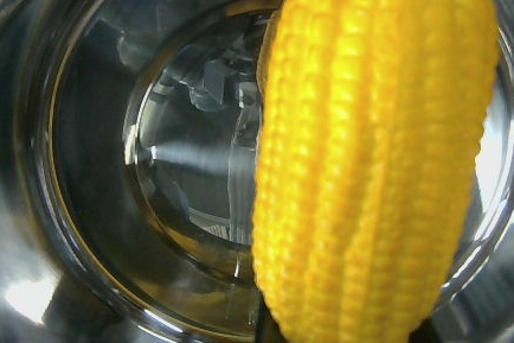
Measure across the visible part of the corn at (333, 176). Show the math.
True size ≈ 4.7 cm
Edge pixels: (259, 163), (468, 202)
Size in the image = √((468 − 259)² + (202 − 163)²) = 213 px
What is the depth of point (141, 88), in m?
0.211
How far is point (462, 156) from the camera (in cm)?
11.7
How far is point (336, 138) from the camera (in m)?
0.111
